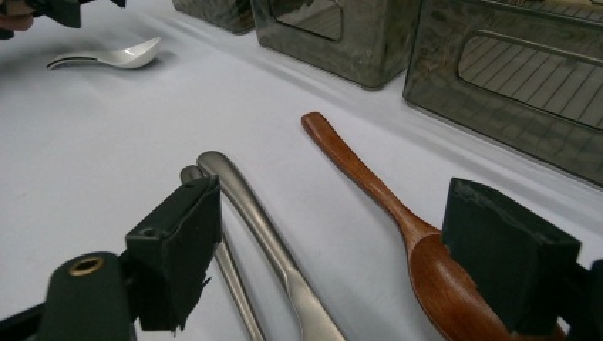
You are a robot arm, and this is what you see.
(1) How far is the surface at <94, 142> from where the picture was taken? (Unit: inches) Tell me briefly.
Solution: The surface at <94, 142> sits 9.2in from the camera.
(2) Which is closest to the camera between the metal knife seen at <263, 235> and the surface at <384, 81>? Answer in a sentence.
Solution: Of the metal knife seen at <263, 235> and the surface at <384, 81>, nearest the camera position is the metal knife seen at <263, 235>.
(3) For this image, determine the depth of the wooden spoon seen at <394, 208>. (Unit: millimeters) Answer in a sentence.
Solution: The z-distance from the camera to the wooden spoon seen at <394, 208> is 157mm.
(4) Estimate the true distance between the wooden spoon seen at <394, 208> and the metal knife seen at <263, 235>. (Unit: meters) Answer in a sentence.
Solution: The metal knife seen at <263, 235> lies at a distance from the wooden spoon seen at <394, 208> of about 0.068m.
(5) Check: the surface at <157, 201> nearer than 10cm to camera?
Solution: no
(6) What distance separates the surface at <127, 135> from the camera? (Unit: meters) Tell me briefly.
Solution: From the lens, the surface at <127, 135> is about 0.235m away.
